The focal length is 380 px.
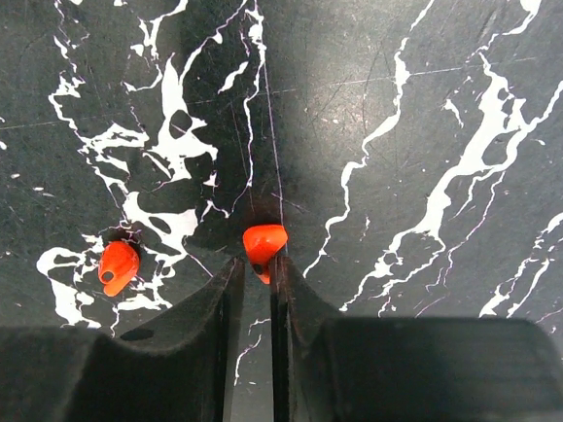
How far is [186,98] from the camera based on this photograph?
11.5 centimetres

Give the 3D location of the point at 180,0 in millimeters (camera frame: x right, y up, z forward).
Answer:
(-26, 54, 99)

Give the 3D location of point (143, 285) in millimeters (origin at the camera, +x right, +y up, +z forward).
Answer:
(-60, -32, 165)

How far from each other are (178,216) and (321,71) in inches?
2.85

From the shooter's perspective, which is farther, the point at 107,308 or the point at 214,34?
the point at 107,308

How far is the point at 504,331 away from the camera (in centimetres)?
3.4

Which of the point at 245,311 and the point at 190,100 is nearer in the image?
the point at 190,100

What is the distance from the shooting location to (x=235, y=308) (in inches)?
4.87

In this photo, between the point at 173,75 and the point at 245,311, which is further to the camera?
the point at 245,311

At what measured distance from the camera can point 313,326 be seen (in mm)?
79

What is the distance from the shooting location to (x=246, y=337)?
19.3 centimetres

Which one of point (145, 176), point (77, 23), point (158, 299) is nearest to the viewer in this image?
point (77, 23)

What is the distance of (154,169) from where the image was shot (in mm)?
130

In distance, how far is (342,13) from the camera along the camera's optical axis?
10.3 cm

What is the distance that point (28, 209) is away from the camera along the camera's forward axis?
13.7 cm

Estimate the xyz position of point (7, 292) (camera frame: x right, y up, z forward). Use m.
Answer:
(-0.120, -0.036, 0.164)

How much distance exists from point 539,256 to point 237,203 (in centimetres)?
13.2

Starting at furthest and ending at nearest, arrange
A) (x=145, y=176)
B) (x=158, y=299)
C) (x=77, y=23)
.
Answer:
(x=158, y=299)
(x=145, y=176)
(x=77, y=23)

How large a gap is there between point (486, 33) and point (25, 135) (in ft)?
0.46

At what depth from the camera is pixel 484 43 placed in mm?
109

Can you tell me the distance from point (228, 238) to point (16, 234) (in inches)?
3.21

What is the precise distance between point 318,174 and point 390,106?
3.2cm

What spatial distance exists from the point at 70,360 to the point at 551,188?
0.16 m
